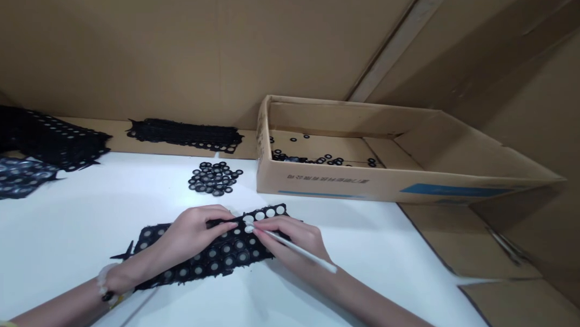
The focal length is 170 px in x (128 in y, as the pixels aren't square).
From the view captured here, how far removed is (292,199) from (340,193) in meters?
0.103

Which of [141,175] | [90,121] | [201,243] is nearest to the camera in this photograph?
[201,243]

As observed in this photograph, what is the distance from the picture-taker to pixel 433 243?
400 mm

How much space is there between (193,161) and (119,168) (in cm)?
16.4

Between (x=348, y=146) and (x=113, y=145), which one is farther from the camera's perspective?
(x=348, y=146)

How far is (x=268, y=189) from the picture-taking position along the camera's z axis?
0.358 metres

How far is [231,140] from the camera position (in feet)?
1.568

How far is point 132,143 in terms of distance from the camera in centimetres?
36.9

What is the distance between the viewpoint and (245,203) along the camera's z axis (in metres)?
0.348

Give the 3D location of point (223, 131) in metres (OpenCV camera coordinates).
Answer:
(-0.210, -0.133, 0.498)

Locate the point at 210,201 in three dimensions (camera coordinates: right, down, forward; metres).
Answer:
(-0.163, 0.106, 0.330)

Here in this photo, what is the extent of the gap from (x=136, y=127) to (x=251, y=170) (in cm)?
38.0

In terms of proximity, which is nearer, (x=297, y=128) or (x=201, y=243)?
(x=201, y=243)

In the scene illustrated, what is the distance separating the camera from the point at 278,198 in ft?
1.252

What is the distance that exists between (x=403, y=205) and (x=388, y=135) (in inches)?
12.00

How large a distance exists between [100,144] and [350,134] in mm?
719

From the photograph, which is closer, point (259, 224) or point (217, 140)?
point (259, 224)

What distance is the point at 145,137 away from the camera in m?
0.392

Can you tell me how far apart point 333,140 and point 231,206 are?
41.1 centimetres

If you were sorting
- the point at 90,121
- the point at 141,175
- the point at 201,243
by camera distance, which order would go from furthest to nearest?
the point at 90,121
the point at 141,175
the point at 201,243

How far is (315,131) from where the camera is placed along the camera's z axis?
1.847ft

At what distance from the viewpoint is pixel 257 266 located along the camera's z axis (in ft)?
0.906

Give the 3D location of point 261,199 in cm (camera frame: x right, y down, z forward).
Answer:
(-6.3, 10.2, 36.7)
